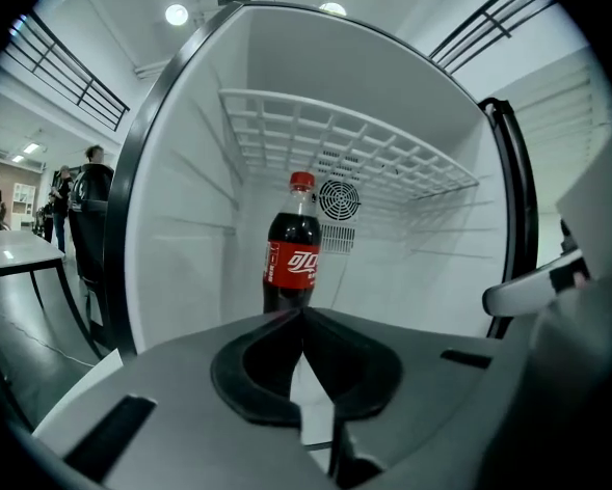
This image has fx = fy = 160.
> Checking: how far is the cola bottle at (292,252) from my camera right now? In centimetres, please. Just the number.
15.6
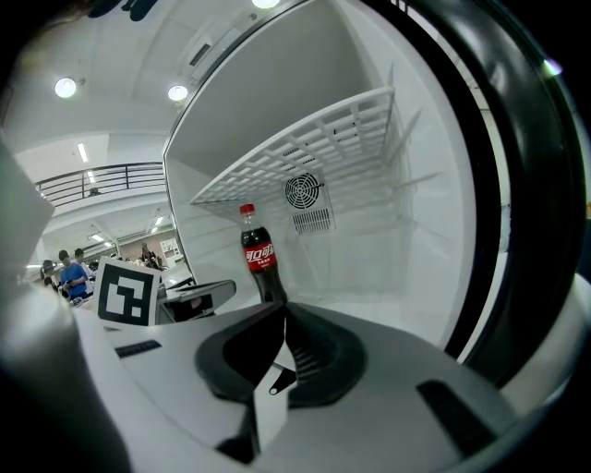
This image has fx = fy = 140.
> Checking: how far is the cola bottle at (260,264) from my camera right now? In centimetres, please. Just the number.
26.8
